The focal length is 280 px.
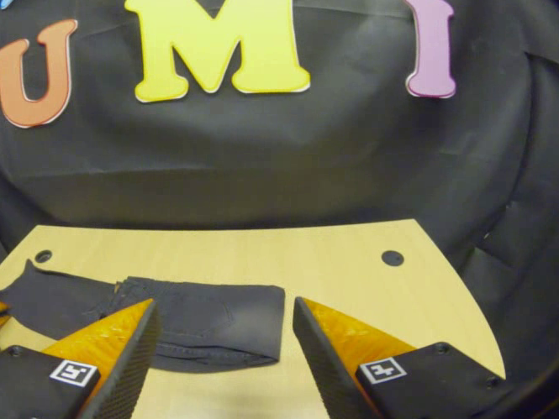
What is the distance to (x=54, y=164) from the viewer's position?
482 mm

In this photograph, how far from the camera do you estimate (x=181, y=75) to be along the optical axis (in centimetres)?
42.4

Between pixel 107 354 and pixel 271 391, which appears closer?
pixel 107 354

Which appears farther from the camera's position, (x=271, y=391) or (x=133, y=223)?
(x=133, y=223)

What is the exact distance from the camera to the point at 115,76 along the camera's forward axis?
404 mm

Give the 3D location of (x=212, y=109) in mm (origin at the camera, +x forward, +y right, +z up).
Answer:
(470, -123, 217)

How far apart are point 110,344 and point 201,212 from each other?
0.546 m

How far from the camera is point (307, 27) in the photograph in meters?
0.391

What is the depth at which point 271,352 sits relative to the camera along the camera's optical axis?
34.8 cm

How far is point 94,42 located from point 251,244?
62.3 cm

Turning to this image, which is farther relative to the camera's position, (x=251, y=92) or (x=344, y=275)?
(x=344, y=275)

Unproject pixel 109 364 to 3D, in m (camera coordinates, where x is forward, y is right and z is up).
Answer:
(0.069, -0.058, -0.067)

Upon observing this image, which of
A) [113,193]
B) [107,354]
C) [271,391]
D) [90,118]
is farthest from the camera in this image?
[113,193]

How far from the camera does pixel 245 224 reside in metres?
0.651

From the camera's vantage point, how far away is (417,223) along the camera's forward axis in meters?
0.688

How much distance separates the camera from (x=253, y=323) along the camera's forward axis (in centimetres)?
38.7

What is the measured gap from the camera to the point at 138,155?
506 millimetres

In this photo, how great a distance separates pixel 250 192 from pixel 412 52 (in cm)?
50.8

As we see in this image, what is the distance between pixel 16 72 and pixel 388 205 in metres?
1.022

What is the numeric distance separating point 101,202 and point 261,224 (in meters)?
0.415

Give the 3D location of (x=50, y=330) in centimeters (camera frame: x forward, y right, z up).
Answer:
(30.4, -38.9, -26.3)

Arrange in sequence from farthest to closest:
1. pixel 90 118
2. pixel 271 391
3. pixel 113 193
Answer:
pixel 113 193 > pixel 90 118 > pixel 271 391

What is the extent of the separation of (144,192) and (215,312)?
0.357 meters
